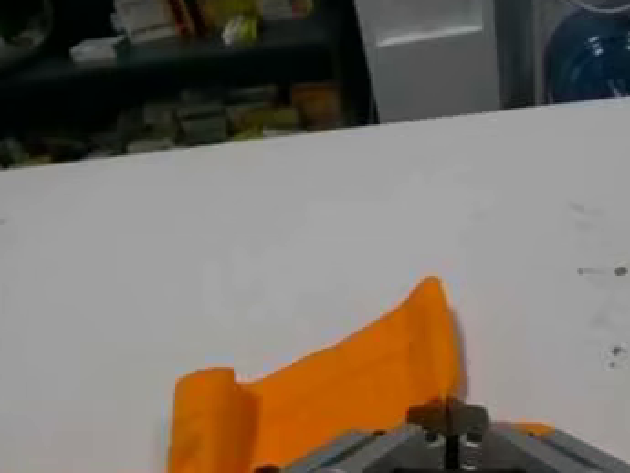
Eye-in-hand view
| Distance (the orange cloth seen at (316, 389), the surface at (612, 199)) | 0.173m |
| depth reading for the surface at (470, 389) | 0.223m |
| the orange cloth seen at (316, 389) depth (from camera) | 0.240m |
